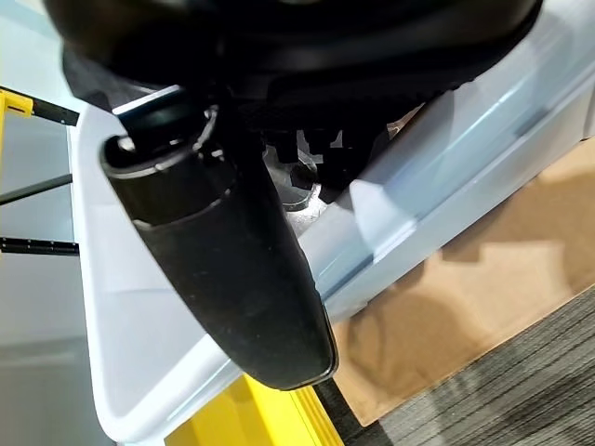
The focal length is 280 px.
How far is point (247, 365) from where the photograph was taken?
0.079 meters

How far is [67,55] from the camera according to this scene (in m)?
0.047

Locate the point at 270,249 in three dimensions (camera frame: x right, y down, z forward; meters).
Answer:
(-0.006, 0.004, 0.061)

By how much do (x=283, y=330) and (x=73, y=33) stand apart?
0.230ft

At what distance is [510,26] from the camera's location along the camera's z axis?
0.148 ft

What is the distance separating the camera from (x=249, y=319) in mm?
69

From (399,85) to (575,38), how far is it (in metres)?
0.077

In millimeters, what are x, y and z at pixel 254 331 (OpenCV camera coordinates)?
(-11, 26, 71)

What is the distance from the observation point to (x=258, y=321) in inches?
2.74

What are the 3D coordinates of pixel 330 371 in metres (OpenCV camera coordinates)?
(0.011, 0.046, 0.091)

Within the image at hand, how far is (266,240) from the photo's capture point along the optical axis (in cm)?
6.0

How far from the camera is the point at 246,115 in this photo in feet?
0.202

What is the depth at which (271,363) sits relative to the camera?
0.262 feet

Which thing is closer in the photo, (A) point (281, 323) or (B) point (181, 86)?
(B) point (181, 86)

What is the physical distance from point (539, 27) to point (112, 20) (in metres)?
0.113

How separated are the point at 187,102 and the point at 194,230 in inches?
0.88

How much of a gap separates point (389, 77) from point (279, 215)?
0.112 ft

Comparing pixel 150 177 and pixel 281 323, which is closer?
pixel 150 177

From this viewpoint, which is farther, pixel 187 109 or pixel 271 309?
pixel 271 309

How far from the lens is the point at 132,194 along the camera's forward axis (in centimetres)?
4.9
